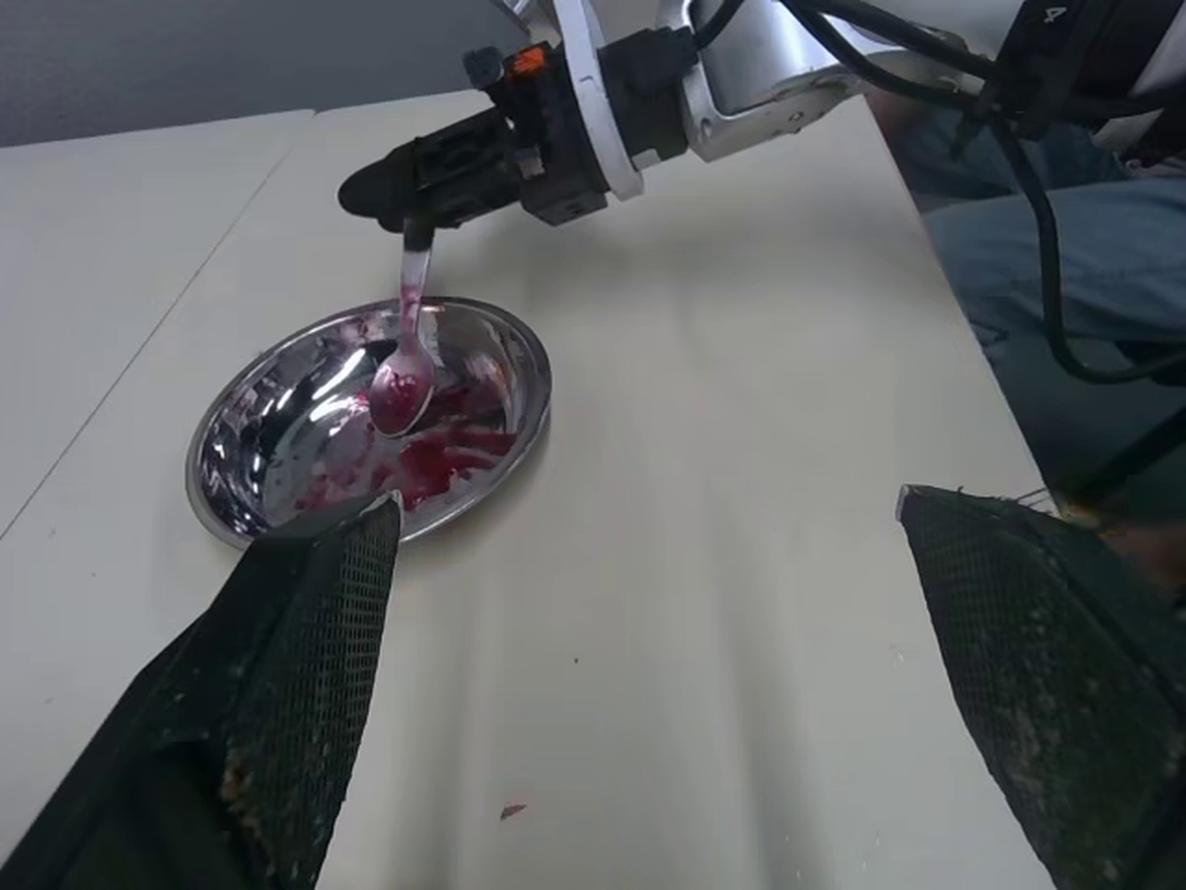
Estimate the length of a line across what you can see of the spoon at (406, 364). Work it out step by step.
Real span ≈ 7.9 cm
Endpoints: (391, 434), (431, 253)
Apparent span = √((431 − 391)² + (434 − 253)²) = 185 px
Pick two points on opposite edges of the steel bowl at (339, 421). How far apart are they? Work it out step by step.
Real span ≈ 13.4 cm
Endpoints: (199, 426), (547, 414)
Apparent span = √((547 − 199)² + (426 − 414)²) = 348 px
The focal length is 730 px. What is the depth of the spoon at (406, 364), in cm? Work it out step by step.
Distance from the camera = focal length × real span / apparent span = 730 × 7.9 / 185 = 31.2 cm
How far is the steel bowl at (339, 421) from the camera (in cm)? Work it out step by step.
Distance from the camera = focal length × real span / apparent span = 730 × 13.4 / 348 = 28.1 cm
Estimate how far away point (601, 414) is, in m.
0.284
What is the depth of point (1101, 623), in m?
0.063
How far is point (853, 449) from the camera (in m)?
0.255
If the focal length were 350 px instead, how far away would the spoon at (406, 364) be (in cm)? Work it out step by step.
Distance from the camera = focal length × real span / apparent span = 350 × 7.9 / 185 = 14.9 cm
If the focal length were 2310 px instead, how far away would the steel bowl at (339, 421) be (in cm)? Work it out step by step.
Distance from the camera = focal length × real span / apparent span = 2310 × 13.4 / 348 = 88.9 cm
